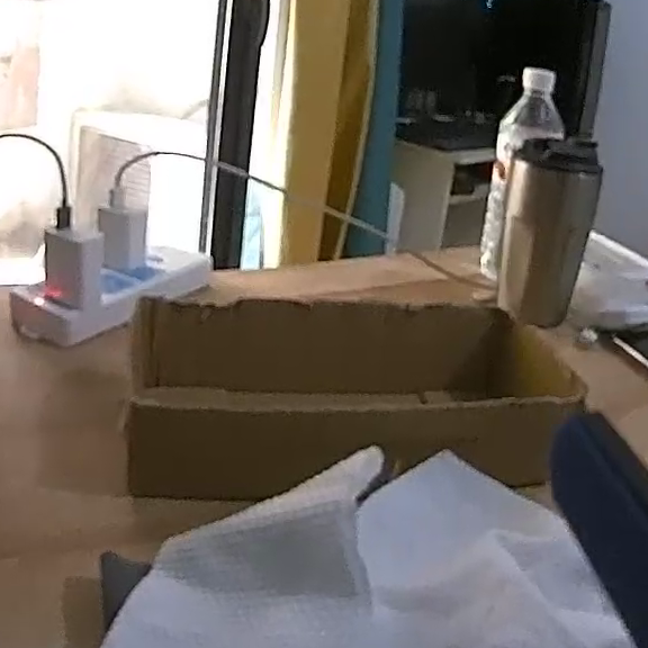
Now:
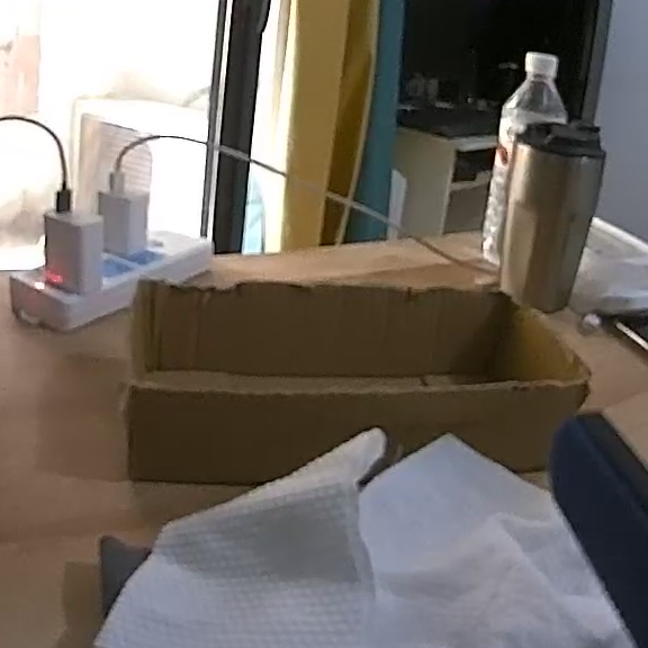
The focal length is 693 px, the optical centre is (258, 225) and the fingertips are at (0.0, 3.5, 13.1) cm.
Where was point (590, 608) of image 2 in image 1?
[585, 622]
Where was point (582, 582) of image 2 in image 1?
[577, 595]
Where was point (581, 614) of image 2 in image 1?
[576, 629]
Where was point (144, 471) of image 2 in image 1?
[144, 487]
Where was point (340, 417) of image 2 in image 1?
[338, 434]
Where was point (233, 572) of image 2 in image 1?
[232, 587]
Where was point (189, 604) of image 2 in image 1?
[189, 619]
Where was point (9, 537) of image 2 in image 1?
[10, 552]
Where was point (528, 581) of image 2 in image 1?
[523, 596]
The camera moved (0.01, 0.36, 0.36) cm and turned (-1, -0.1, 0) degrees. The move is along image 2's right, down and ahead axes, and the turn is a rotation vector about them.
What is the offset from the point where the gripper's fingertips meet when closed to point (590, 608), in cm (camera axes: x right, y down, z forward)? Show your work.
Same point in image 1: (585, 622)
Lens distortion: too large to triangulate
Estimated depth ≈ 21.4 cm
Right of the camera ≈ 12.7 cm
Down from the camera ≈ 14.7 cm
Offset = (right, down, depth) - fingertips = (12.7, 14.7, 21.4) - (0.0, 3.5, 13.1) = (12.7, 11.2, 8.3) cm
Would the fingertips close on that exact spot? no
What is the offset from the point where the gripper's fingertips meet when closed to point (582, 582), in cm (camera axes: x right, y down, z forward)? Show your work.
Same point in image 1: (577, 595)
Lens distortion: too large to triangulate
Estimated depth ≈ 24.1 cm
Right of the camera ≈ 13.7 cm
Down from the camera ≈ 15.1 cm
Offset = (right, down, depth) - fingertips = (13.7, 15.1, 24.1) - (0.0, 3.5, 13.1) = (13.7, 11.6, 11.0) cm
Would the fingertips close on that exact spot? no
